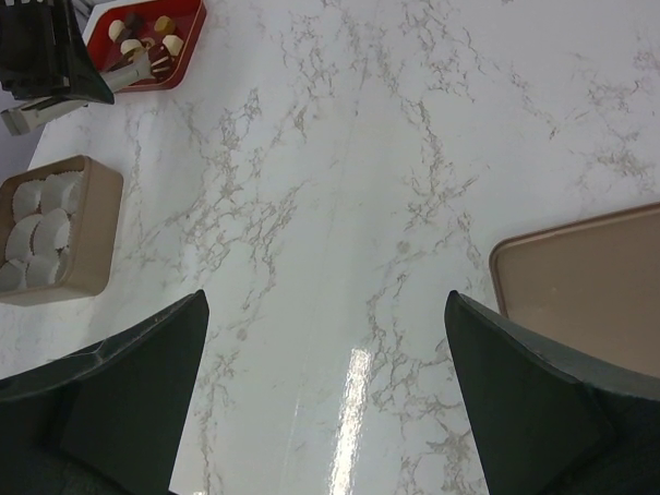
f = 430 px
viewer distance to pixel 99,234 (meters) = 0.56
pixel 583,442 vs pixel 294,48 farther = pixel 294,48
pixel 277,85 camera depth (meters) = 0.55
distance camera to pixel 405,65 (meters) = 0.48
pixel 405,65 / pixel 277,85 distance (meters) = 0.17
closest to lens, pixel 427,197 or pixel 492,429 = pixel 492,429
